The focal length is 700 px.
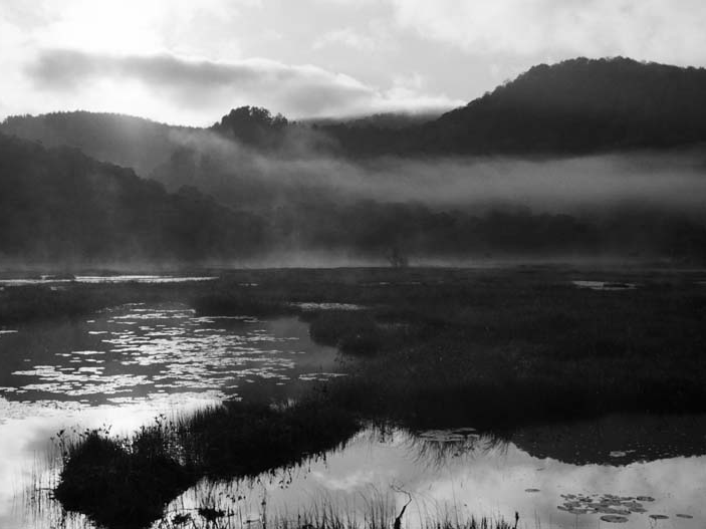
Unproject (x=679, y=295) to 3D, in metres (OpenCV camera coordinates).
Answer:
(26.73, 2.56, 57.59)

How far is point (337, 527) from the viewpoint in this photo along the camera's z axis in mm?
11954

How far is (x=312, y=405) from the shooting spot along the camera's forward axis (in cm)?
1943

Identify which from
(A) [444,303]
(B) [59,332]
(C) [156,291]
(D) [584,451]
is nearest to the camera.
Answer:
(D) [584,451]

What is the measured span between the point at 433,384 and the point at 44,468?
1156 centimetres

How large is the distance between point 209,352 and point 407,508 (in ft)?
67.9

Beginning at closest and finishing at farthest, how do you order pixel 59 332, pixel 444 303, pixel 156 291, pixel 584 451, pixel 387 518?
pixel 387 518 < pixel 584 451 < pixel 59 332 < pixel 444 303 < pixel 156 291

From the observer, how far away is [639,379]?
22.6m

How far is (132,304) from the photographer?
204ft

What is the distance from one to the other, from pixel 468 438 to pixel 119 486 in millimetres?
8869

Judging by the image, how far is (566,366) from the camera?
24894 millimetres

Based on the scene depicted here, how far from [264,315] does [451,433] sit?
3610 centimetres

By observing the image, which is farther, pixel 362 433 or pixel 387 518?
pixel 362 433

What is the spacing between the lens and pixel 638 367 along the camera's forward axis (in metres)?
24.9

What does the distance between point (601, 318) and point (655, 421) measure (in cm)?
2058

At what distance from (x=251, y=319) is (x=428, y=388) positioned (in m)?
30.0

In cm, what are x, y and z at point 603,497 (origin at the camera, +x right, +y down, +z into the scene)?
(485, 452, 1365)

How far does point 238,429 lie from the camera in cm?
1715

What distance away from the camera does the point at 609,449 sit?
17.0 meters

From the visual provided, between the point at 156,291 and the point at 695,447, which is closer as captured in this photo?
the point at 695,447

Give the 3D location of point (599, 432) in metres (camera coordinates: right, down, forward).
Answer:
(6.49, 4.43, 18.57)

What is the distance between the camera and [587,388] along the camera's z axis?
72.4 feet

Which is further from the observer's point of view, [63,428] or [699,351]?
[699,351]
